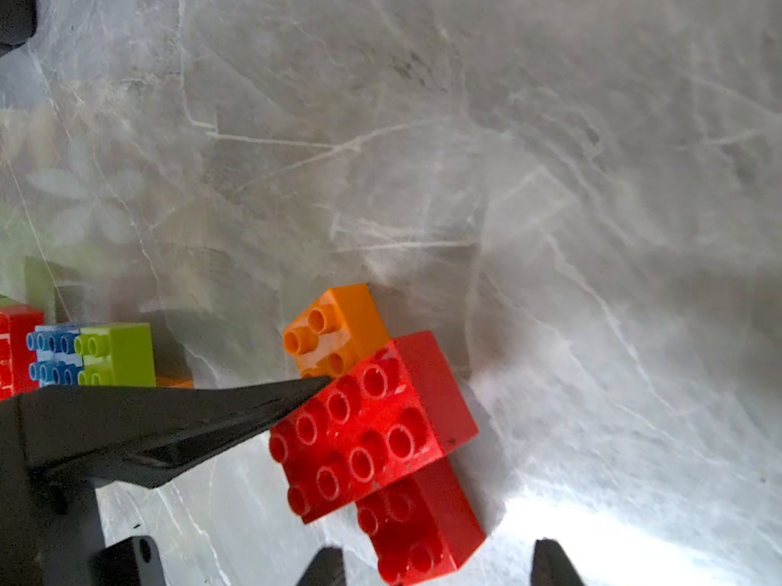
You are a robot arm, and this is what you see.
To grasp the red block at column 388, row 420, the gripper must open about 3.1 cm.
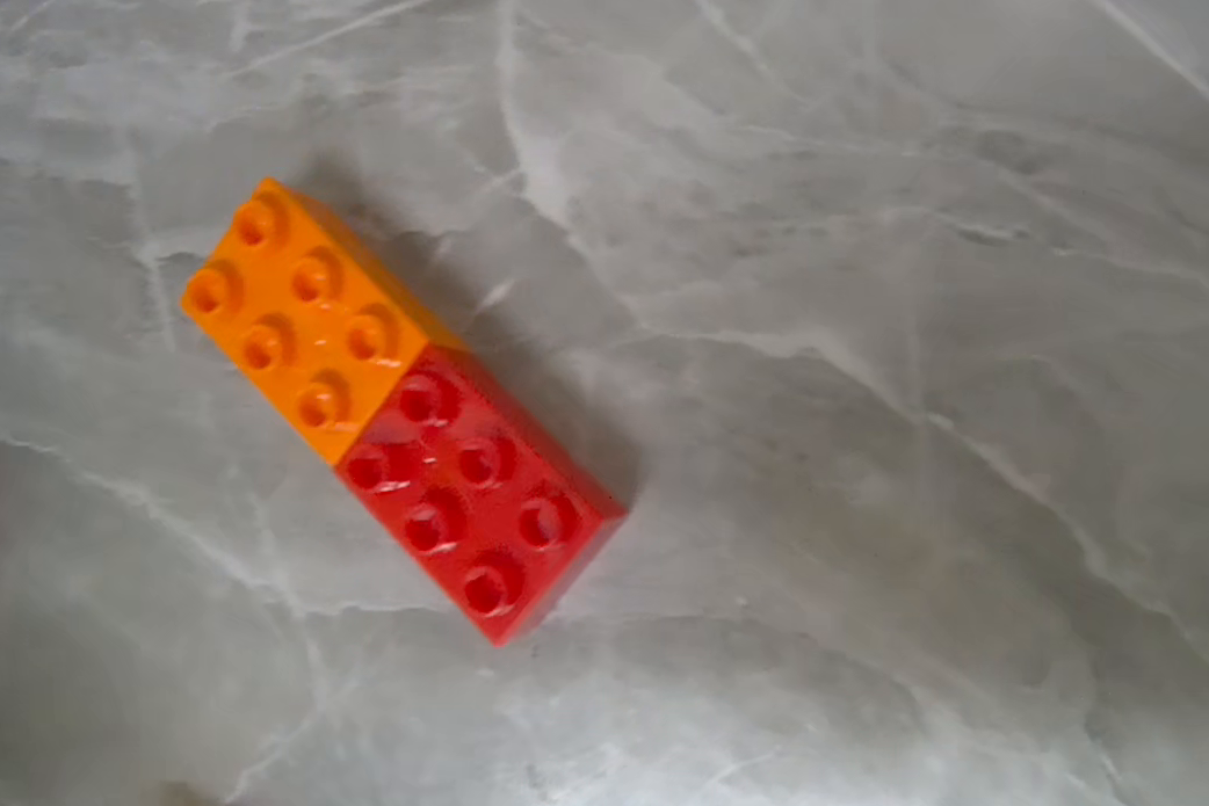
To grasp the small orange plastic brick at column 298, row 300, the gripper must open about 4.5 cm.
